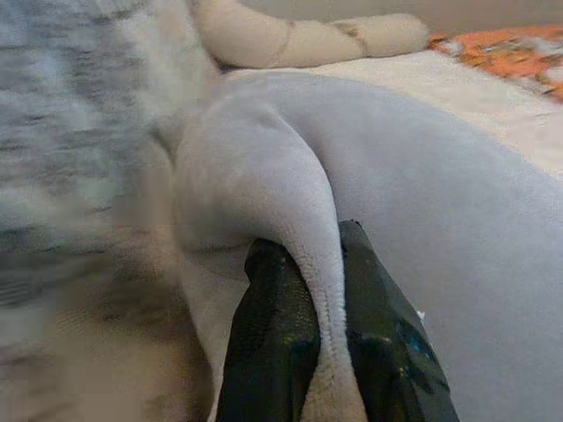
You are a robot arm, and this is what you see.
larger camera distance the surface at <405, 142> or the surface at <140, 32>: The surface at <140, 32>.
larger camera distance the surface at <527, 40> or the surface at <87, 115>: The surface at <527, 40>.
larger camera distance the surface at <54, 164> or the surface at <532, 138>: The surface at <532, 138>.
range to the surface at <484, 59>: 997 millimetres.
